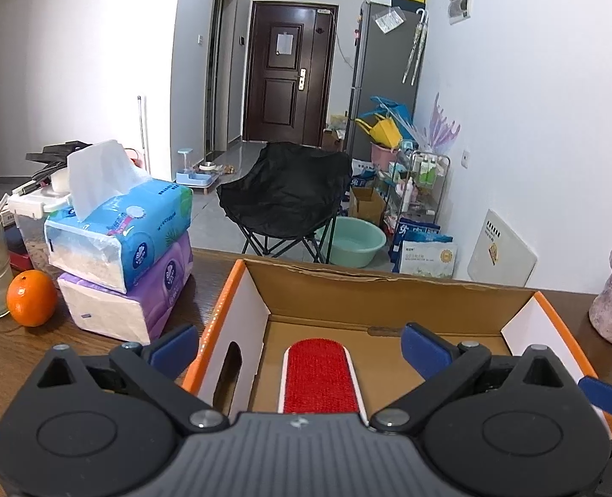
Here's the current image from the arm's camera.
- Which lies at a shorter distance from the camera: the surface at 465,58 or the surface at 263,18?
- The surface at 465,58.
- distance camera the surface at 128,84
(Unit: meters)
- 2.05 metres.
- What's the camera depth reading for the surface at 114,29? (Unit: meters)
- 1.79 metres.
- is the surface at 269,232 closer than 0.7 metres to the camera
- Nope.
- What distance separates the surface at 235,8 from the camera? (Unit: meters)
- 2.98 metres.
